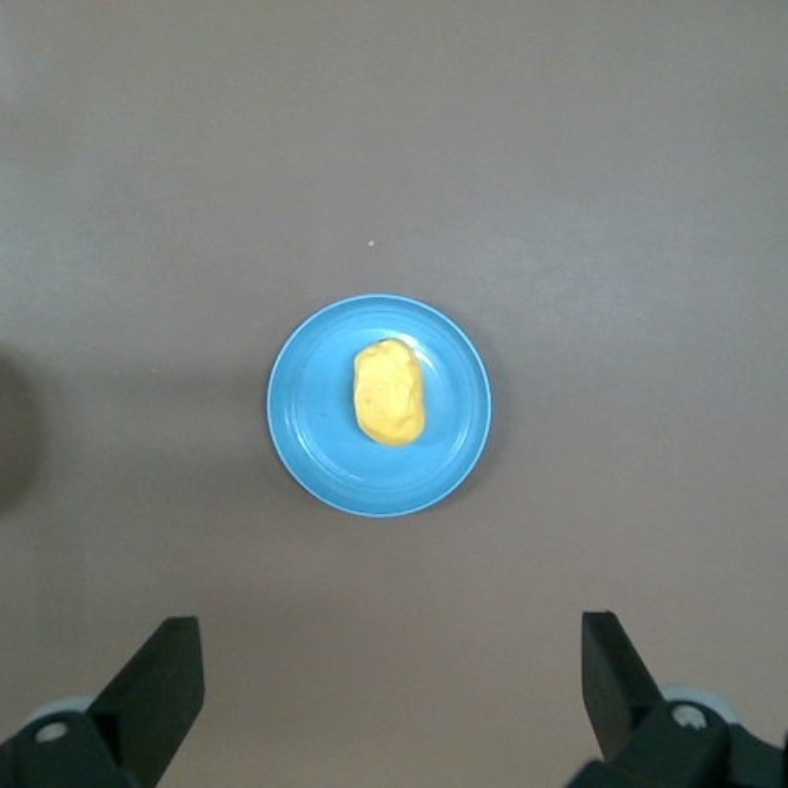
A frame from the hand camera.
How far do I need to slide sideways to line up with the plate at x=358, y=474? Report lengths in inches.
Looks like 2.2 in to the left.
remaining TCP advance to the plate at x=358, y=474? Report lengths in inches.
Roughly 16.6 in.
